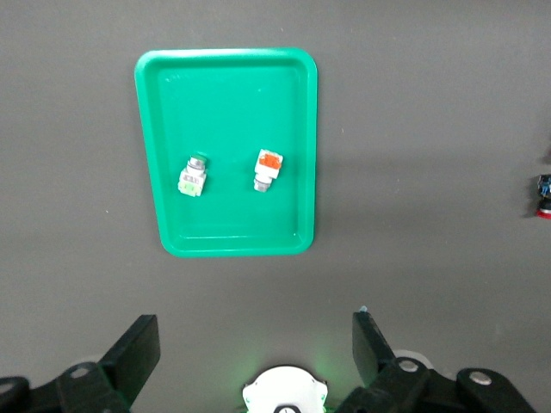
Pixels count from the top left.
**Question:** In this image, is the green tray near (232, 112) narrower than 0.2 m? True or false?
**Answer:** False.

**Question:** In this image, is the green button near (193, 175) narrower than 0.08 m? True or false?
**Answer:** True.

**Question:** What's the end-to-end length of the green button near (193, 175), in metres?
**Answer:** 0.066 m.

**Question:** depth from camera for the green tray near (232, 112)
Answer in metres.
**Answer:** 0.525 m.

